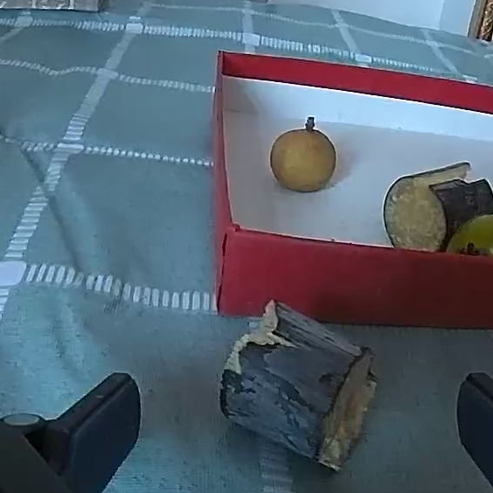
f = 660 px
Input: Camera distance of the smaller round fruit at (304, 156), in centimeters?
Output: 28.2
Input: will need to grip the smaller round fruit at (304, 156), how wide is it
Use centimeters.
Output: 2.9
